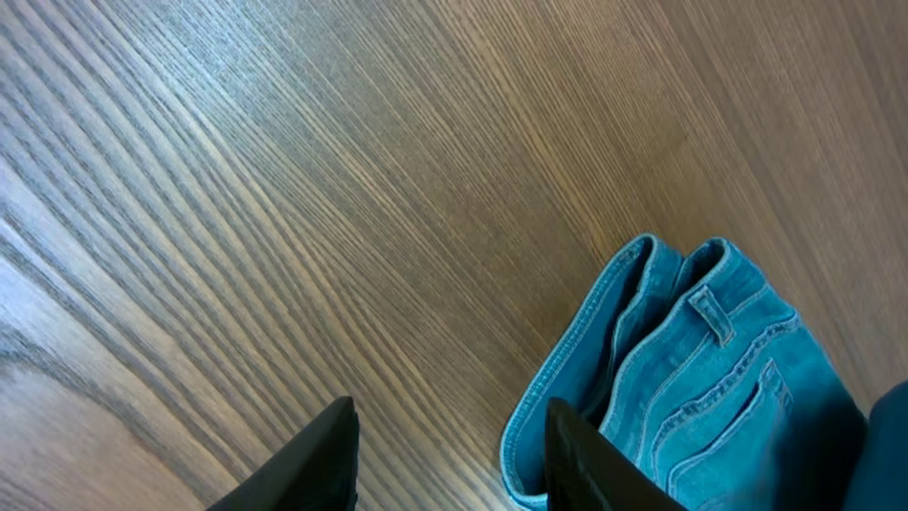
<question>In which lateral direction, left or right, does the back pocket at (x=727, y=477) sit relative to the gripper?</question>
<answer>Right.</answer>
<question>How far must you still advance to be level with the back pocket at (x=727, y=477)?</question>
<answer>4.6 inches.</answer>
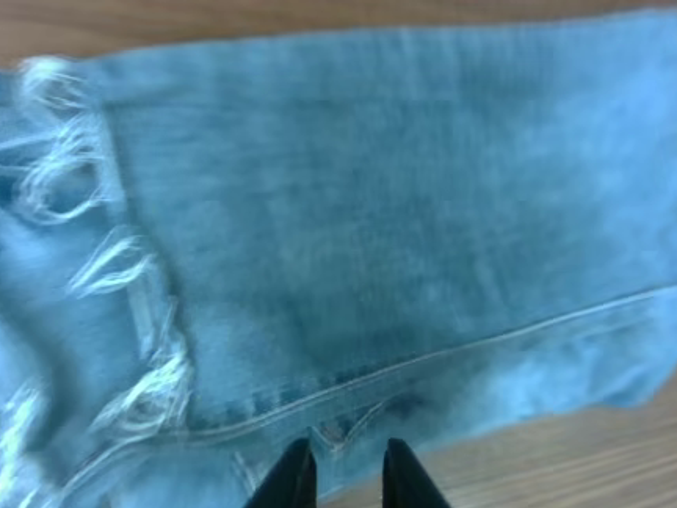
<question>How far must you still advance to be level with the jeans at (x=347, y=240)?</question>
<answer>6.4 inches.</answer>
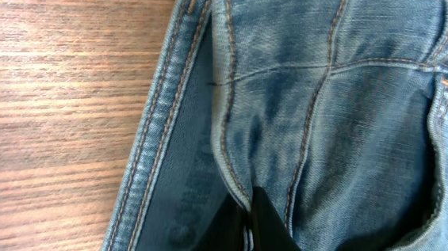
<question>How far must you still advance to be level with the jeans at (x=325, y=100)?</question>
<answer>0.9 inches.</answer>
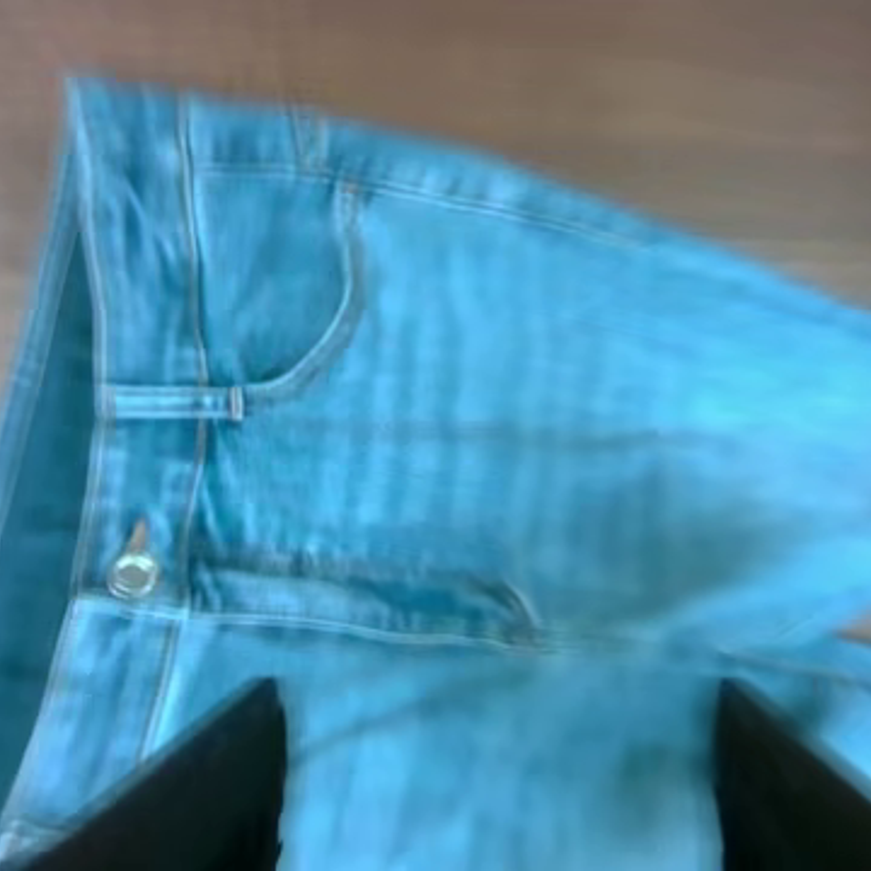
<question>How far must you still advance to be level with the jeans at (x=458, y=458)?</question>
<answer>8.9 inches.</answer>
